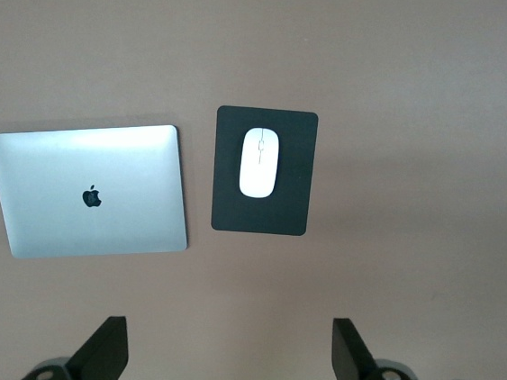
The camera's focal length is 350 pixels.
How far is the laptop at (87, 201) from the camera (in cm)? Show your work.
True size ≈ 21.2 cm
Opposite edges: (84, 130), (90, 254)
Size in the image = √((90 − 84)² + (254 − 130)²) = 124 px
Depth = focal length × true size / size in the image = 350 × 21.2 / 124 = 59.8 cm
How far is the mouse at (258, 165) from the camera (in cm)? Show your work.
True size ≈ 11.3 cm
Opposite edges: (256, 197), (262, 127)
Size in the image = √((262 − 256)² + (197 − 127)²) = 70 px
Depth = focal length × true size / size in the image = 350 × 11.3 / 70 = 56.5 cm
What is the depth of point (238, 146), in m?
0.576
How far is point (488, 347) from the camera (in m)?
0.673
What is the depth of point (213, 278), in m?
0.627
